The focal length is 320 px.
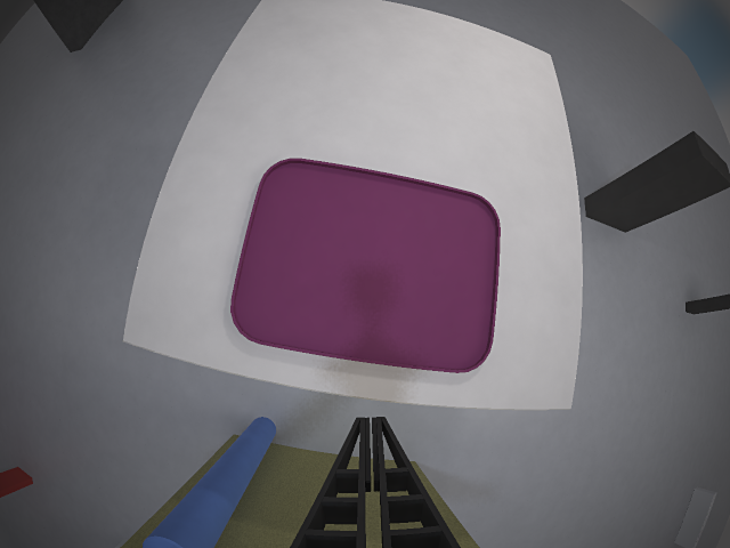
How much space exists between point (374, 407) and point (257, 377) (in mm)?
785

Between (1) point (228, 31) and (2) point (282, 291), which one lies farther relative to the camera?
(1) point (228, 31)

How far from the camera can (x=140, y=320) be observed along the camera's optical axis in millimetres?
337

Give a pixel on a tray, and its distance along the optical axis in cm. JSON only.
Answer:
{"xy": [368, 267], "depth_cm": 37.7}

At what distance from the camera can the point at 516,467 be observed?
1.036 metres

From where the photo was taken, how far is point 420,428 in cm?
103.5

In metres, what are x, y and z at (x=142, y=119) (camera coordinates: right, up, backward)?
(-1.052, 0.729, -1.140)

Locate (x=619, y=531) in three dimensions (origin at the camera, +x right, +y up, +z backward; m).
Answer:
(1.469, -1.483, -0.997)

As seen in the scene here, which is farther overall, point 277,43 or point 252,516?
point 252,516

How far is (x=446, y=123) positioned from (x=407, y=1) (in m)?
1.767

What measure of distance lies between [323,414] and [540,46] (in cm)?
241.5

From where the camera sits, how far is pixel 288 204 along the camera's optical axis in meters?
0.381

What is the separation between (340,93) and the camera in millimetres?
425

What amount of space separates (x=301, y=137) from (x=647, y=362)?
187.7cm

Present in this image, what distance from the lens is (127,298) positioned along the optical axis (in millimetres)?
1000

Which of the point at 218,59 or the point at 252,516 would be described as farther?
the point at 218,59

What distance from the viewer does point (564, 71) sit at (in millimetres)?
1500

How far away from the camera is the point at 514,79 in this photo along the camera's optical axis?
0.477 m
